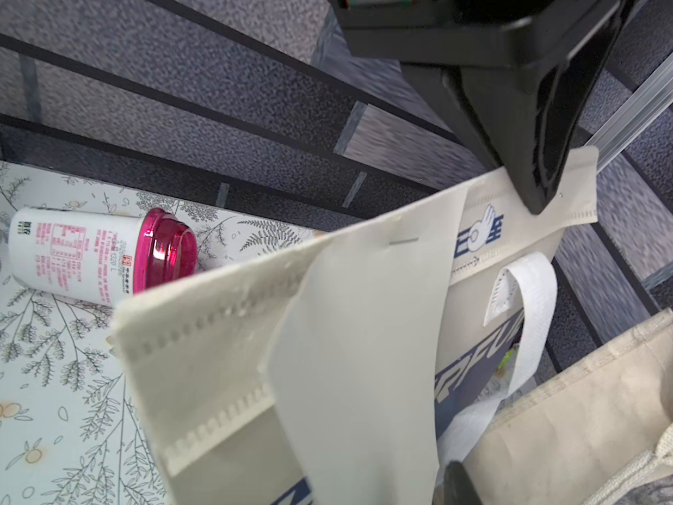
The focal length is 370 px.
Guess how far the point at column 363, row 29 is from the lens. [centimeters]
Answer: 11.7cm
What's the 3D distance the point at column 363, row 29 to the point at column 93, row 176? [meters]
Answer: 0.495m
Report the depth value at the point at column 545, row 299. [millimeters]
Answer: 151mm
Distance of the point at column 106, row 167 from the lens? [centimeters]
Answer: 50.8cm
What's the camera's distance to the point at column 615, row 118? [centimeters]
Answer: 50.1cm
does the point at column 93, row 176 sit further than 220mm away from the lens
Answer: yes
